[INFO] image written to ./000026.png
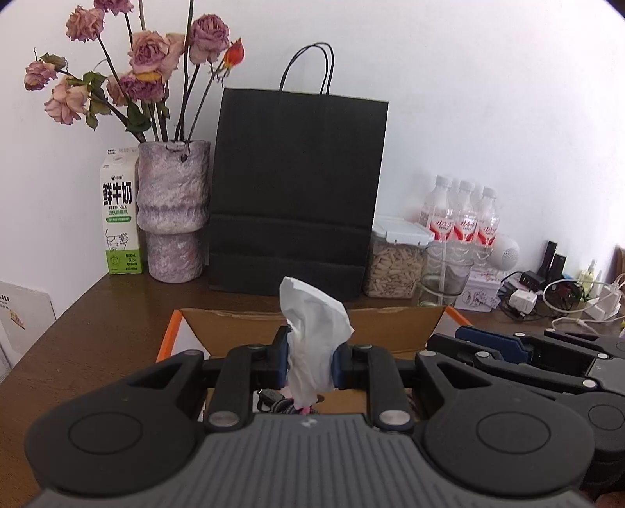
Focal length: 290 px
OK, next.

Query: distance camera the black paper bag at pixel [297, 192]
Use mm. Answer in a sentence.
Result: The black paper bag at pixel [297, 192] sits about 428 mm away.
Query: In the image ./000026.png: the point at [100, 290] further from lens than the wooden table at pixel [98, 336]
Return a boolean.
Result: true
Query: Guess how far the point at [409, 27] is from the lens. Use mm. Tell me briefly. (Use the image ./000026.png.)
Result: Close to 413 mm.
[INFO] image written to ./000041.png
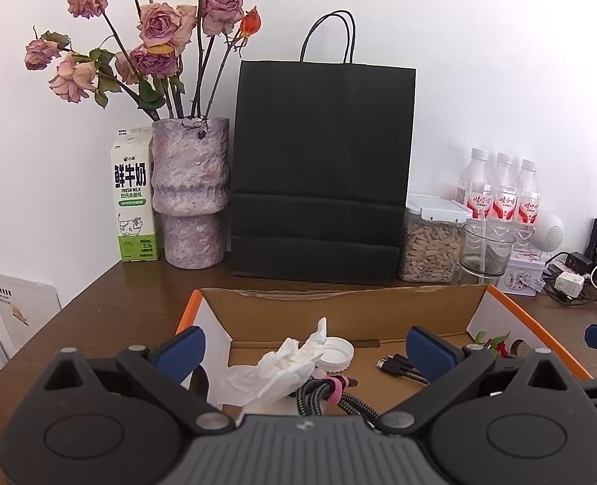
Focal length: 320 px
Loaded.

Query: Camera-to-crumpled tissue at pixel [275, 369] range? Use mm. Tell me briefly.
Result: 173 mm.
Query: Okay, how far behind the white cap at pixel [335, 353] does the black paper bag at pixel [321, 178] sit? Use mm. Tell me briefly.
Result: By about 143 mm.
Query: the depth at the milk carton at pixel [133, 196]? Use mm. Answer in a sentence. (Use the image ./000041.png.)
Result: The camera is 477 mm from the milk carton at pixel [133, 196].
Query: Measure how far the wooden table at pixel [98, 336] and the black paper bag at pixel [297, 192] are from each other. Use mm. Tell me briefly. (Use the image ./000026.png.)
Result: About 356 mm apart.
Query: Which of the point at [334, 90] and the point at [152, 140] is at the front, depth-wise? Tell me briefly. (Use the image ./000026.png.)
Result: The point at [152, 140] is closest.
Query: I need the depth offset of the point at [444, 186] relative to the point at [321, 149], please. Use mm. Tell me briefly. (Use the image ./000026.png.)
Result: Roughly 97 mm farther from the camera.
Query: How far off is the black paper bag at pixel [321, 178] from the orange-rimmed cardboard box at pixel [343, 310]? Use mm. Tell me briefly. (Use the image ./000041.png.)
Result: Close to 202 mm.
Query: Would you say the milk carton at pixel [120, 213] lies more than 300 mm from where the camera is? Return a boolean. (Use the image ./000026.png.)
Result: true
